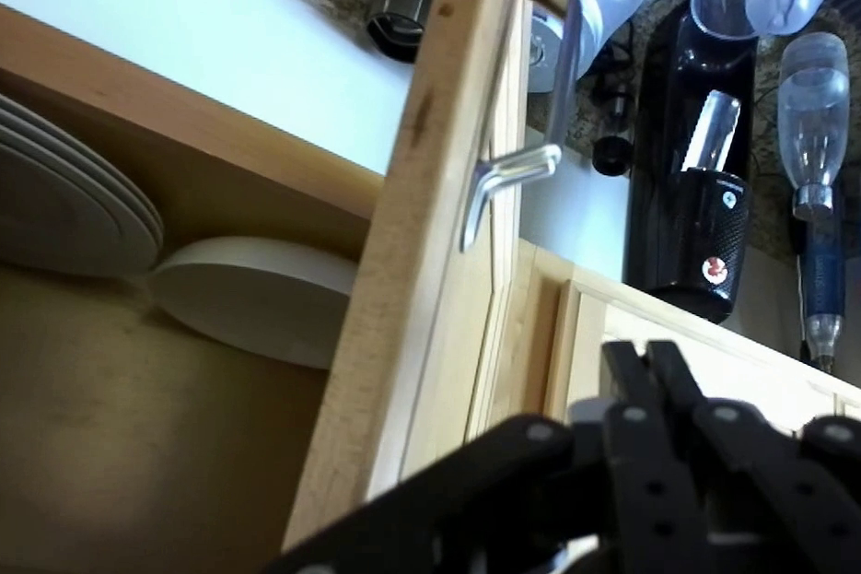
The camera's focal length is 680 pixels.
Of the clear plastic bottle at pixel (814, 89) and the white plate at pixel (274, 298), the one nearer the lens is the white plate.
